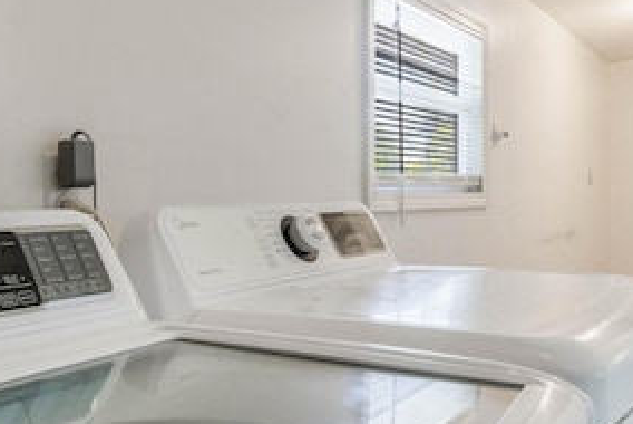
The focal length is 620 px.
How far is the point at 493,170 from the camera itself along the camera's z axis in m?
2.57

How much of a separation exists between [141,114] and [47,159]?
20 centimetres

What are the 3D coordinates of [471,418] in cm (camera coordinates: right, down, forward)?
(15, 20, 57)

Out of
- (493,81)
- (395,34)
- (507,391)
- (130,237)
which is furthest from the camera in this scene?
(493,81)

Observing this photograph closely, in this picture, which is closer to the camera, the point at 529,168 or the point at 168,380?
the point at 168,380

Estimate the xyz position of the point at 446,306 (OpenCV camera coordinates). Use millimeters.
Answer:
(208, 148, 941)

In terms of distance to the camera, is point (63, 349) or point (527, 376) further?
point (63, 349)

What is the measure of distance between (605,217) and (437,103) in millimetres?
2743

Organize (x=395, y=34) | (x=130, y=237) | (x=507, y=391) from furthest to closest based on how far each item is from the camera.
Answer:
(x=395, y=34)
(x=130, y=237)
(x=507, y=391)

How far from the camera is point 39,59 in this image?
1119 mm

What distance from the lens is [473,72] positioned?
249cm

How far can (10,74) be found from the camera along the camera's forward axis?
1.09m

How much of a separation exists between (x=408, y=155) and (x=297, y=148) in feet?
1.89

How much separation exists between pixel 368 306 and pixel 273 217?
1.31 ft

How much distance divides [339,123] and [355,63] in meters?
0.20

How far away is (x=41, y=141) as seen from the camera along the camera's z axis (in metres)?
1.12

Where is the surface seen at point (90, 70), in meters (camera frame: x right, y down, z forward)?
(-0.38, -0.25, 1.18)

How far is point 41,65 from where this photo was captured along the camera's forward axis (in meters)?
1.12

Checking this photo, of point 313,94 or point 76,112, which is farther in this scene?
point 313,94

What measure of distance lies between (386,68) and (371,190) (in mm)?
421

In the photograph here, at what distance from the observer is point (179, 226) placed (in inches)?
44.2

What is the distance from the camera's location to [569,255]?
11.4 ft

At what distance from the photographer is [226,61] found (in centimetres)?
144
